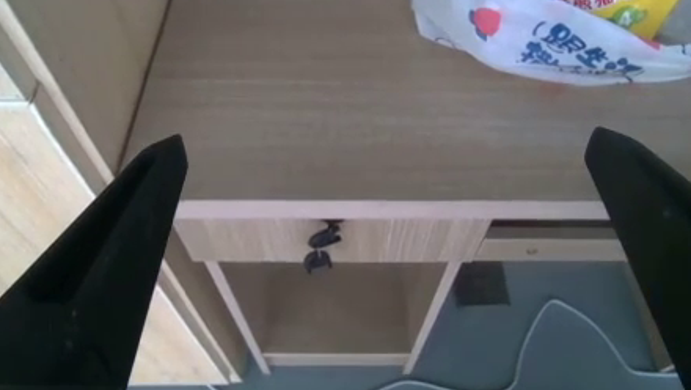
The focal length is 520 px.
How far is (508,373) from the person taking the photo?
3.366 feet

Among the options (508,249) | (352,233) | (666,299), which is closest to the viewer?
(666,299)

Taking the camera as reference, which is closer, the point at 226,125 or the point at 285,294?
the point at 226,125

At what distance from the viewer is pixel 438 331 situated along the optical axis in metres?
1.068

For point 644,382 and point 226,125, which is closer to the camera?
point 226,125

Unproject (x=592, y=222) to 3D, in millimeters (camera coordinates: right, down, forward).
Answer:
(245, 27, 513)

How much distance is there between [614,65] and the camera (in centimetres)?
41.7

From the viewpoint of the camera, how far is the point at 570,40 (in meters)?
0.408

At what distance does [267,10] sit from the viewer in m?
0.520

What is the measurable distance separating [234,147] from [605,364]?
0.940m

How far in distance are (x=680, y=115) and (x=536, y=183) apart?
164 mm

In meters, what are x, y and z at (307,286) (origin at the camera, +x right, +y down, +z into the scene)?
(-0.071, 0.172, 0.964)

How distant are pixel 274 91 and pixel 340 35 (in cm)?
9.7

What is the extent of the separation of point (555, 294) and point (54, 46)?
1.061 m

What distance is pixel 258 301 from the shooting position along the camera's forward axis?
2.783 feet

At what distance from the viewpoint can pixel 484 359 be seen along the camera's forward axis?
3.411 feet

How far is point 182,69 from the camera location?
474 millimetres
